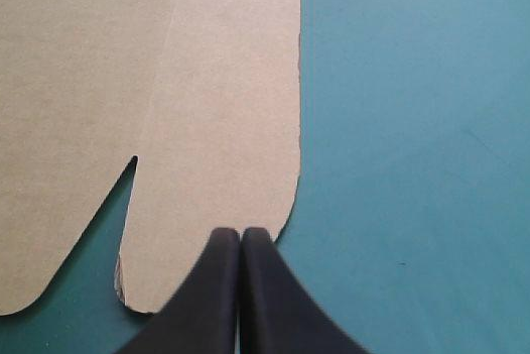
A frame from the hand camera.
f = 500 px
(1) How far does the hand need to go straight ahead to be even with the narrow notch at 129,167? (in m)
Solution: About 0.166 m.
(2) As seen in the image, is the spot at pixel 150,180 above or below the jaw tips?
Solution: Above.
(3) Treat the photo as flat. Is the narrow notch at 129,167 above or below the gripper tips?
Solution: Above.
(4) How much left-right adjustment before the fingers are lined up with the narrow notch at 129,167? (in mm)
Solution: 64 mm left.
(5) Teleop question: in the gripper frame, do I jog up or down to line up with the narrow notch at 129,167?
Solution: Down.
